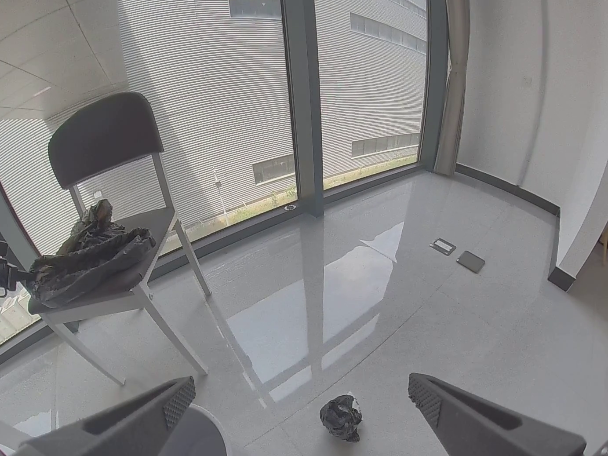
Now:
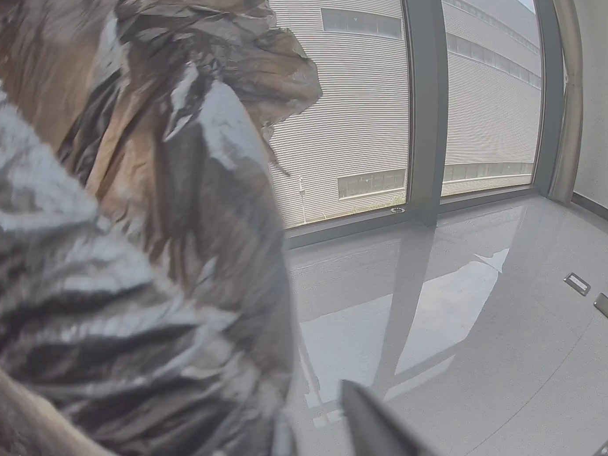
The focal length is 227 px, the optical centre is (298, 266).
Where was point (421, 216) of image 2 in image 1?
[310, 209]
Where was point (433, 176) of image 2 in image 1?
[314, 171]
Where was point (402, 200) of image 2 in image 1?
[294, 197]
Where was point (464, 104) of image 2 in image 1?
[342, 109]
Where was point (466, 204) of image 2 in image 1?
[351, 191]
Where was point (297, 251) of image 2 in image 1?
[211, 256]
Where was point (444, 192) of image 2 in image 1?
[331, 185]
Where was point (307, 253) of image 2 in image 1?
[219, 257]
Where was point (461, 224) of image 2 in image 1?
[345, 211]
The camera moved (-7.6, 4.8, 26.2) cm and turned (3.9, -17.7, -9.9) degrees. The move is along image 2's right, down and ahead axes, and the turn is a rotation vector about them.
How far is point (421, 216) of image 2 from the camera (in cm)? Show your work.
Match in image 1: (310, 209)
Lens distortion: too large to triangulate
Depth by eye ≈ 104.5 cm
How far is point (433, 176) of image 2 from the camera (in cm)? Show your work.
Match in image 1: (314, 171)
Lens distortion: too large to triangulate
Depth by eye ≈ 88.7 cm
